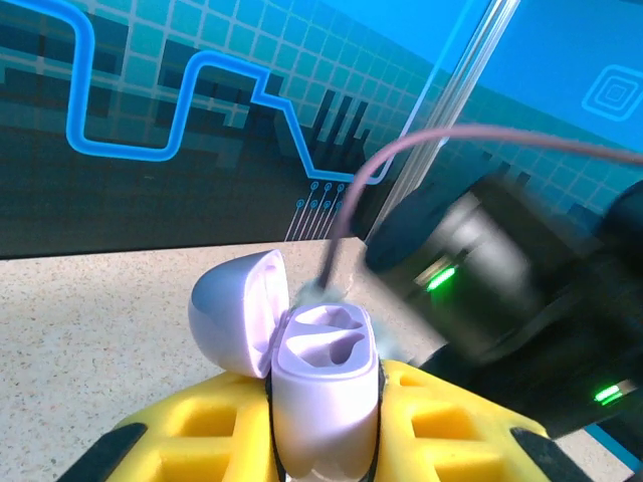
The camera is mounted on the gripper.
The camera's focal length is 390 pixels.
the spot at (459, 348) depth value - 0.154 m.
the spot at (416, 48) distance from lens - 0.698 m.
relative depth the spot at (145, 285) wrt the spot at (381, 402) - 0.438 m.
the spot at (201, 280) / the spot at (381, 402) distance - 0.044 m.
